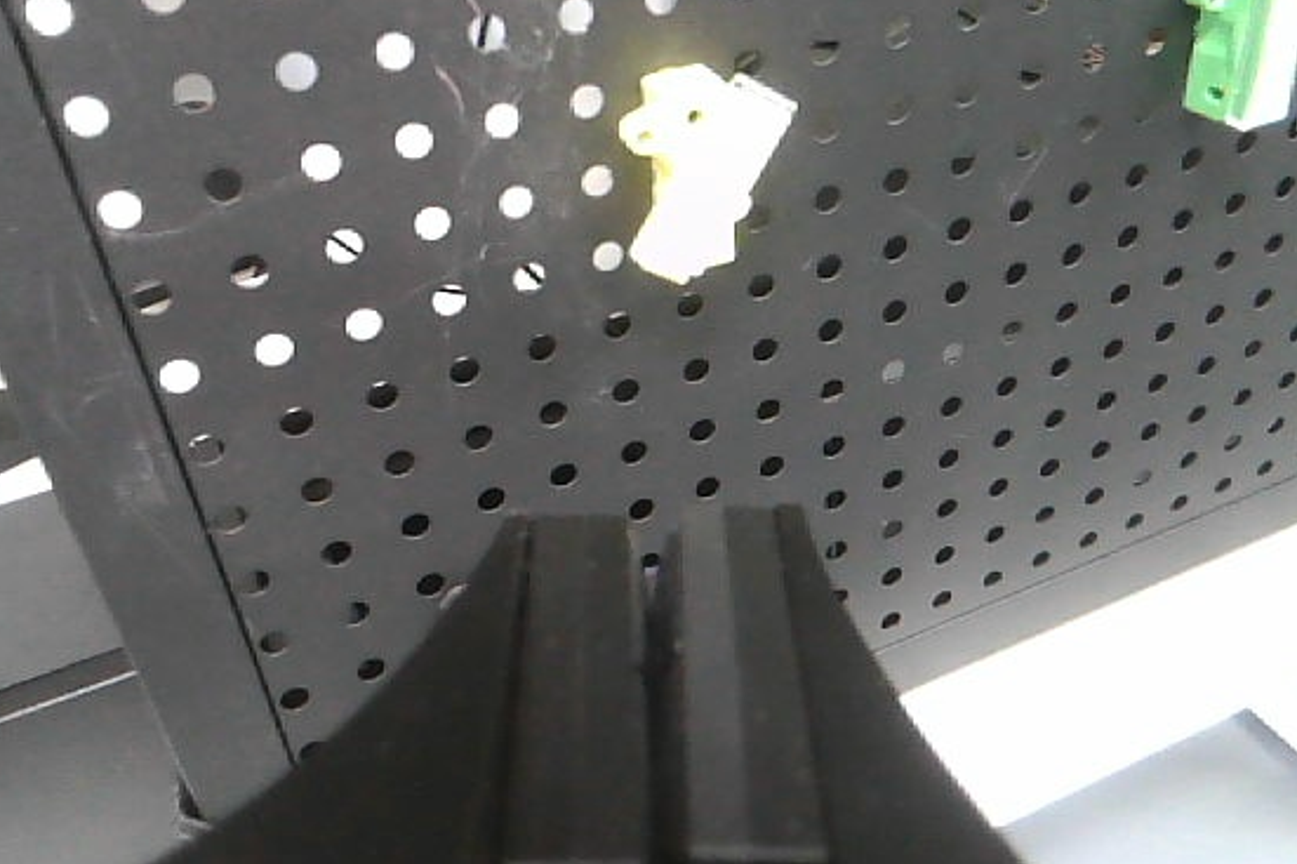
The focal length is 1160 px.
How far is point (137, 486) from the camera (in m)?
0.20
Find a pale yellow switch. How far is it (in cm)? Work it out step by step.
Position in the image: (697, 170)
Opposite edges: (644, 268), (724, 77)
Size in the image = √((724 - 644)² + (268 - 77)²) = 207 px
Actual size ≈ 3.7 cm
Distance from the camera = focal length · actual size / size in the image = 1160 · 3.7 / 207 = 20.7 cm
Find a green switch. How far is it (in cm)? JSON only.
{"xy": [1248, 29], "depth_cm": 23.8}
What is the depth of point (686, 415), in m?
0.25
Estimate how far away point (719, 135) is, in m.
0.21
